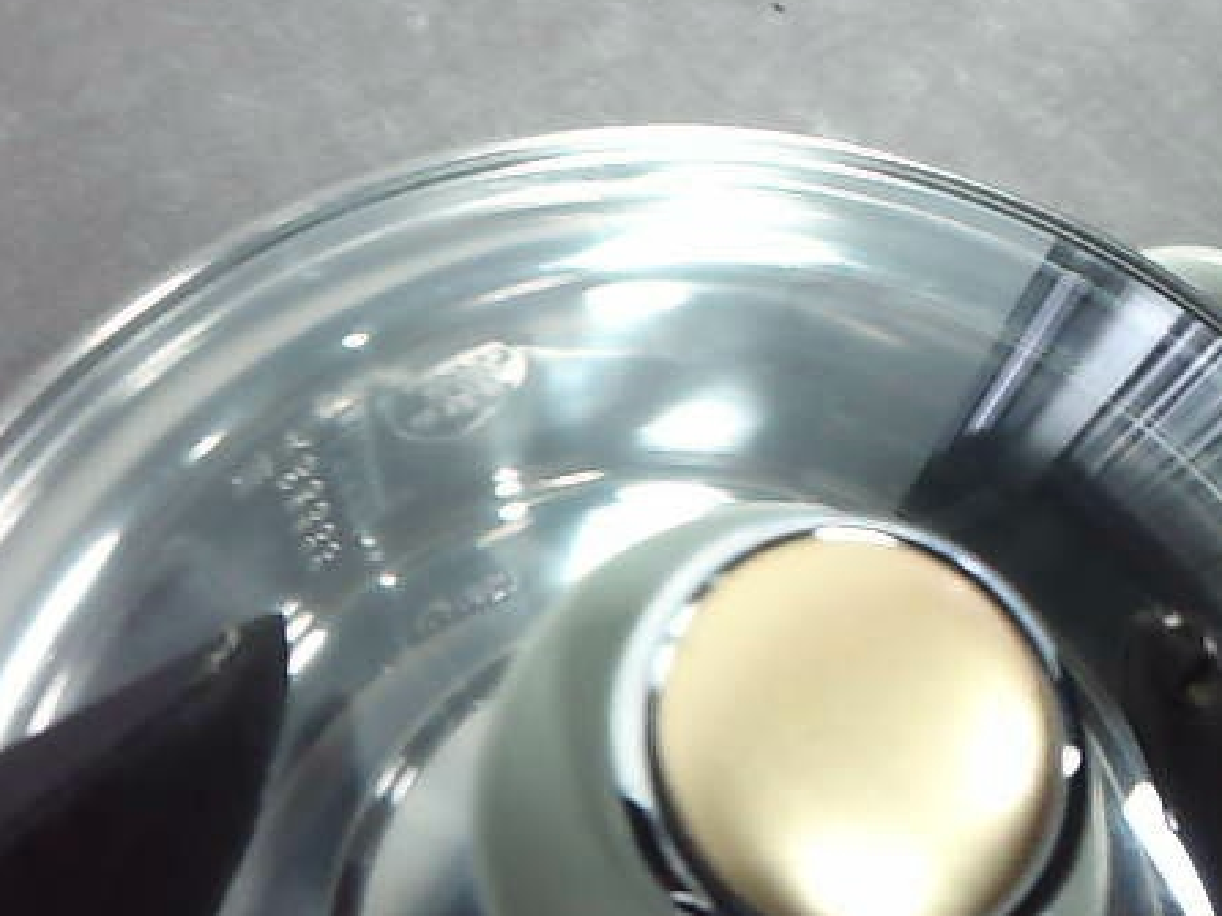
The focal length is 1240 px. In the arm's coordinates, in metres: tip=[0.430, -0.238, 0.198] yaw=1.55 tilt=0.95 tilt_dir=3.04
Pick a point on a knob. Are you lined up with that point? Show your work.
Knob: at (857, 753)
Spot straight below the gripper: (710, 648)
Error right in the picture ≈ 0.013 m
Error up in the picture ≈ -0.014 m
Picture right, in the arm's axes = (cos(yaw), sin(yaw)) = (cos(1.55), sin(1.55)) = (0.021, 1.000)
Picture up, in the arm's axes = (-sin(yaw), cos(yaw)) = (-1.000, 0.021)
Move = error right * picture right + error up * picture up = 0.013 * (0.021, 1.000) + (-0.014) * (-1.000, 0.021) = (0.014, 0.013) m
Goal = tip + move = (0.430, -0.238) + (0.014, 0.013) = (0.444, -0.225) m
Length of the move = sqrt(0.014^2 + 0.013^2) = 0.019 m
Lined up (within 0.02 m)? 0.019 < 0.02, so yes
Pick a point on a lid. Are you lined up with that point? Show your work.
Lid: at (504, 400)
Spot straight below the gripper: (710, 648)
Error right in the picture ≈ -0.031 m
Error up in the picture ≈ 0.075 m
Picture right, in the arm's axes = (cos(yaw), sin(yaw)) = (cos(1.55), sin(1.55)) = (0.021, 1.000)
Picture up, in the arm's axes = (-sin(yaw), cos(yaw)) = (-1.000, 0.021)
Move = error right * picture right + error up * picture up = -0.031 * (0.021, 1.000) + 0.075 * (-1.000, 0.021) = (-0.076, -0.029) m
Goal = tip + move = (0.430, -0.238) + (-0.076, -0.029) = (0.354, -0.267) m
Length of the move = sqrt((-0.076)^2 + (-0.029)^2) = 0.081 m
Lined up (within 0.02 m)? 0.081 >= 0.02, so no
